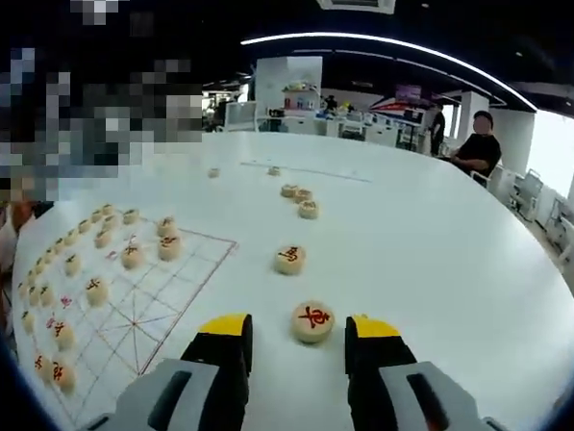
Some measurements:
Is point x=447, y=324 located more distant from the camera compared to point x=237, y=250? True or false?
false
Is point x=246, y=182 located more distant from the camera compared to point x=187, y=331? True or false?
true
Is point x=466, y=259 located more distant from the camera compared to point x=324, y=53? True or false?
false
Point x=391, y=303 is how far from the camera in centimetres?
13.4
Distance between point x=466, y=259 and point x=246, y=182 please
In centimetres, please.
35.7
distance point x=391, y=303 and point x=447, y=324
In centimetres, please.
5.6
